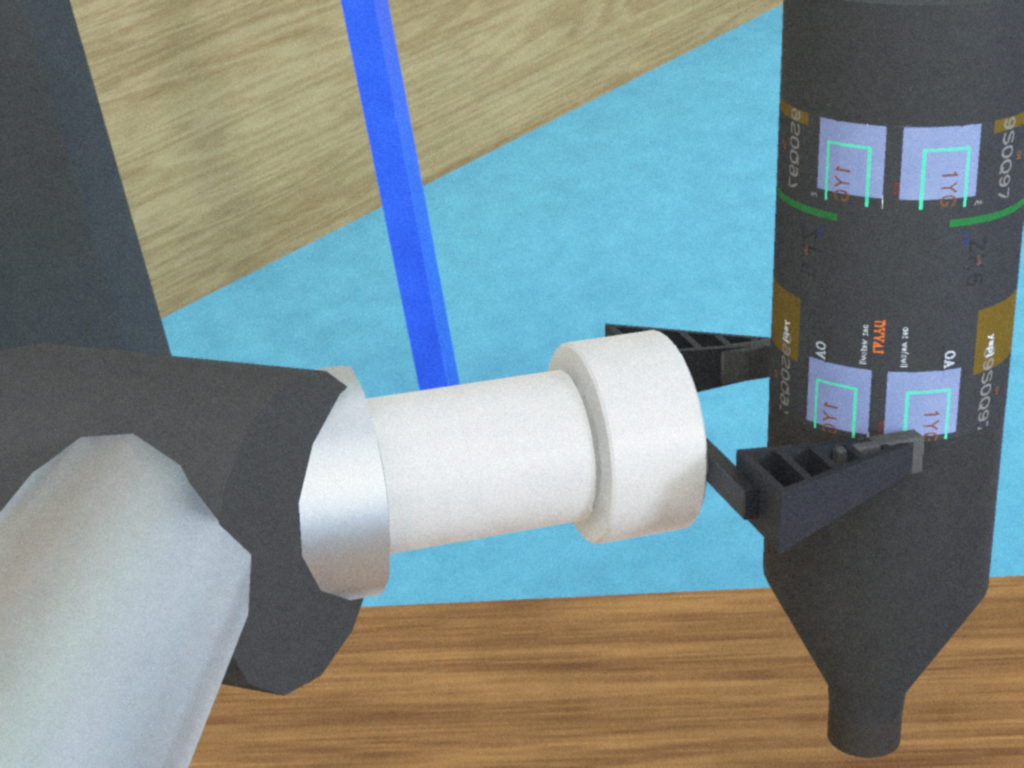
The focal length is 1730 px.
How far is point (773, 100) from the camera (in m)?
3.474
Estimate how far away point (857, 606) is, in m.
0.647
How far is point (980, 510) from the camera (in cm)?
64.3
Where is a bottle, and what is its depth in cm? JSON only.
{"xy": [895, 323], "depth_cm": 60.0}
